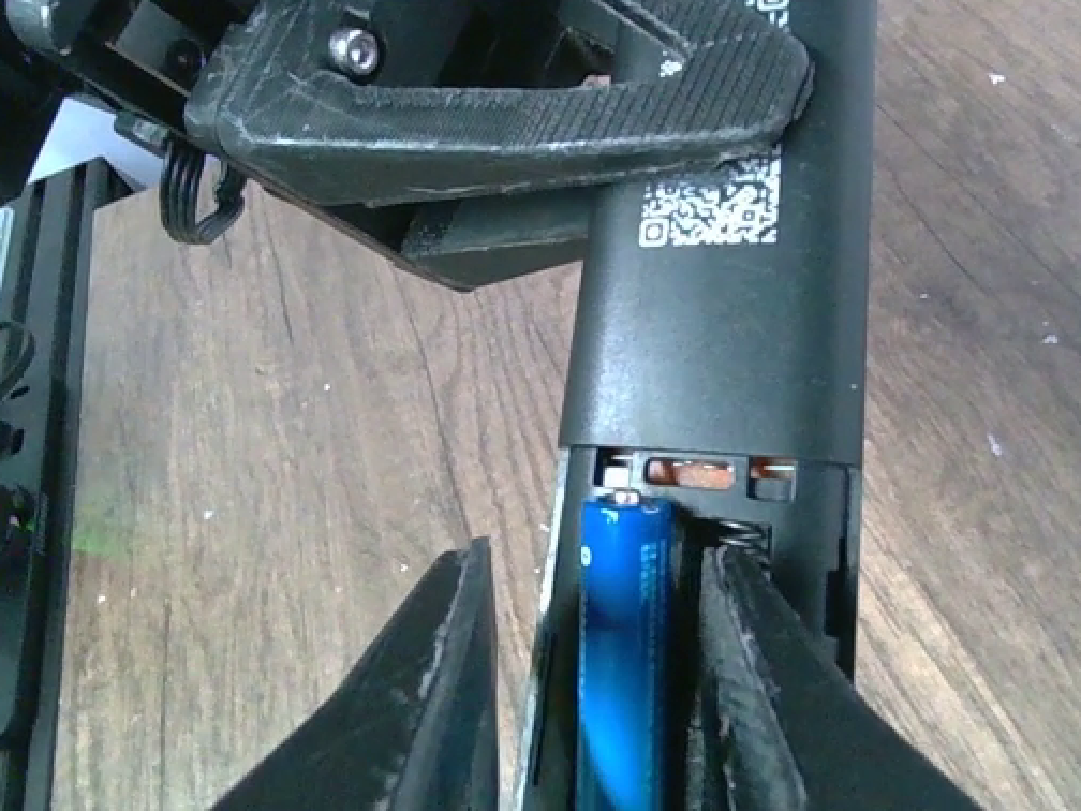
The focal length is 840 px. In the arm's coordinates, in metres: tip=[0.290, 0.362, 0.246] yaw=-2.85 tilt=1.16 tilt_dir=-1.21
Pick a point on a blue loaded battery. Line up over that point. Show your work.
Blue loaded battery: at (625, 644)
Going straight down, the gripper lands at: (634, 600)
Error right in the image ≈ -0.001 m
Error up in the image ≈ -0.005 m
Image right, in the arm's axes = (cos(yaw), sin(yaw)) = (cos(-2.85), sin(-2.85)) = (-0.958, -0.287)
Image up, in the arm's axes = (-sin(yaw), cos(yaw)) = (0.287, -0.958)
Move = error right × image right + error up × image up = -0.001 × (-0.958, -0.287) + (-0.005) × (0.287, -0.958) = (0.000, 0.005) m
New position = tip + move = (0.290, 0.362) + (0.000, 0.005) = (0.290, 0.367) m
Distance to move = √(0.000² + 0.005²) = 0.005 m
Lined up already (within 0.02 m)? 0.005 < 0.02, so yes
